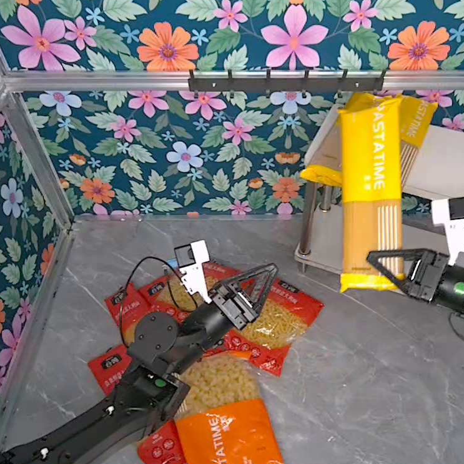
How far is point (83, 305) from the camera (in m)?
1.073
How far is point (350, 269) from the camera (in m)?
0.638
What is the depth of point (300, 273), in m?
1.114
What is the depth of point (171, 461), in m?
0.816
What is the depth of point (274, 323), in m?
0.982
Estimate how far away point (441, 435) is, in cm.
87.7
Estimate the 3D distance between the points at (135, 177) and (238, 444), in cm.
70.3
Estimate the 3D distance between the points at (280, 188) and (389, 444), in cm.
66.3
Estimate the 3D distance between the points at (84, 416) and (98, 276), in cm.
62.3
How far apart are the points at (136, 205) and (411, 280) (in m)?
0.859
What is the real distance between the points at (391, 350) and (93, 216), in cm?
86.3
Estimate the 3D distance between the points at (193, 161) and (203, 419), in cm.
61.0
